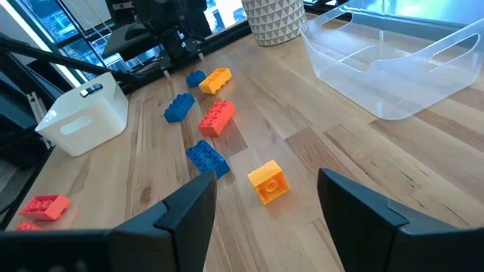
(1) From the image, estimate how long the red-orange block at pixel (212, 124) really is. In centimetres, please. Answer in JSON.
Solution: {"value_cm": 6.7}
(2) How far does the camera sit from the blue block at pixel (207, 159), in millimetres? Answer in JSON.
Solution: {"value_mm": 312}
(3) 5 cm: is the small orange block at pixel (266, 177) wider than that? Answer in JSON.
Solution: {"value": false}
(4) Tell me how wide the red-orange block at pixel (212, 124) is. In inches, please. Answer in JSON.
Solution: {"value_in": 1.4}
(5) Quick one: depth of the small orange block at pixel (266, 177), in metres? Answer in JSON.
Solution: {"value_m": 0.243}
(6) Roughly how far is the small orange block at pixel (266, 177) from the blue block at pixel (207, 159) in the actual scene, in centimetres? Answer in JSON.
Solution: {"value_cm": 9.8}
